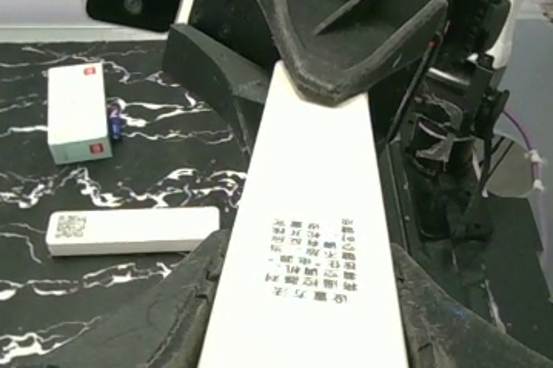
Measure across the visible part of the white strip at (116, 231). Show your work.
True span ≈ 14.8 cm
Opposite edges: (46, 234), (217, 228)
Apparent span = √((217 − 46)² + (234 − 228)²) = 171 px
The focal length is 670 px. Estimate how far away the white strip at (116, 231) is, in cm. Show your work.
Depth = focal length × true span / apparent span = 670 × 14.8 / 171 = 58.0 cm
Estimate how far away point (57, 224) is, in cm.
58.6
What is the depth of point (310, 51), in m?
0.186
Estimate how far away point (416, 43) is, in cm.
21.6
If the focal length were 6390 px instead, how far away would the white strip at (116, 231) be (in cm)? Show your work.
Depth = focal length × true span / apparent span = 6390 × 14.8 / 171 = 553.1 cm
